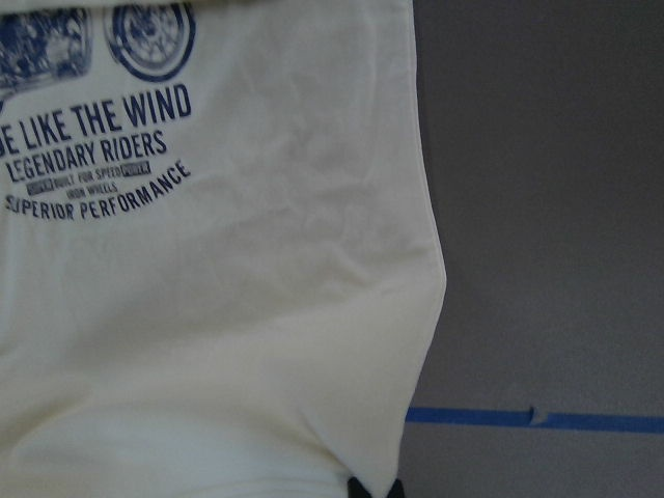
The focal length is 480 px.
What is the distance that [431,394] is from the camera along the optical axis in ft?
0.91

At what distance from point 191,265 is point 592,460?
0.26m

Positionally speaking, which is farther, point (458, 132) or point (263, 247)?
point (263, 247)

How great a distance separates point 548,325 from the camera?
0.25 metres

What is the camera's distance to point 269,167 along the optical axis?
25.6 cm

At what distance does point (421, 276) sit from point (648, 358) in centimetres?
12.4

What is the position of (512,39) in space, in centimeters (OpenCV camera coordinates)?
(8.0, -9.3, 21.5)

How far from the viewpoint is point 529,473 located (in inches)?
11.04

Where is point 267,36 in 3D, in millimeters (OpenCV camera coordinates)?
(-32, -104, 236)

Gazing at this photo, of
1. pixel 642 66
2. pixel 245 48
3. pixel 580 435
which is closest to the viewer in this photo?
pixel 642 66

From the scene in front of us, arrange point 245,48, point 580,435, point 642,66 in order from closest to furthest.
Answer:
point 642,66, point 245,48, point 580,435

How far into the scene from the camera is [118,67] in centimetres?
25.5

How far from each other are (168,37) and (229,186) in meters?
0.08

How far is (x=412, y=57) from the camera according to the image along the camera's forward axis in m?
0.23

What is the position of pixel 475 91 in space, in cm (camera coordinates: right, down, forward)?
(6.6, -7.3, 22.4)

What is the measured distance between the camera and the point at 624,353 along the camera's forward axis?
24.9 cm

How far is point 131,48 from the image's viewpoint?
250 millimetres

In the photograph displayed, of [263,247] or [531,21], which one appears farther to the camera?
[263,247]

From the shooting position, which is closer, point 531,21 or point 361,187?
point 531,21

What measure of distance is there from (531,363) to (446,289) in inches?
2.44

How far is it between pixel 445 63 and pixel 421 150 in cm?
4.1

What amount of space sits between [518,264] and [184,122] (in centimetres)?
19.0

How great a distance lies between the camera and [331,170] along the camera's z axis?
0.25 metres
